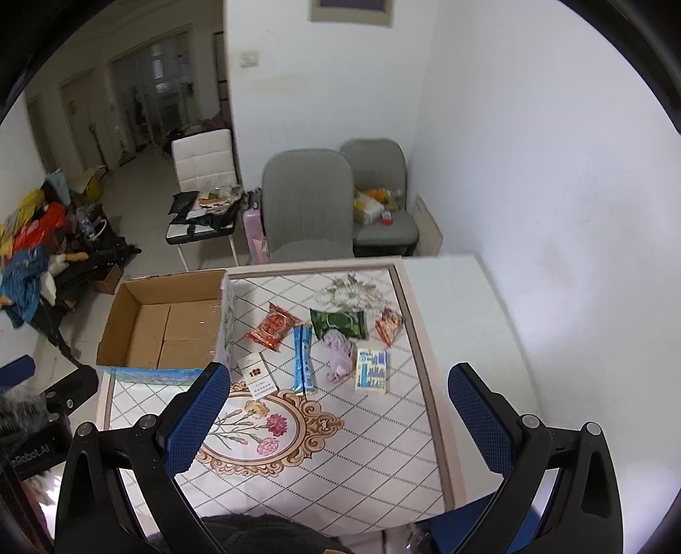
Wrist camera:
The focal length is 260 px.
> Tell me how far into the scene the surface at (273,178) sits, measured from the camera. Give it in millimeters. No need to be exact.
989 mm from the camera.
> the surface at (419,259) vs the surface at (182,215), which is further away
The surface at (182,215) is more distant.
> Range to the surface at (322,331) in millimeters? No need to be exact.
I'd estimate 589 mm.
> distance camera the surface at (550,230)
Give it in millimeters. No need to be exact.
484 mm, roughly.
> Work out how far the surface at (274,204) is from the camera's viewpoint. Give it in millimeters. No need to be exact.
It's roughly 1055 mm from the lens.
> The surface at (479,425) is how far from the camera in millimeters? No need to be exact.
Maybe 81 mm.
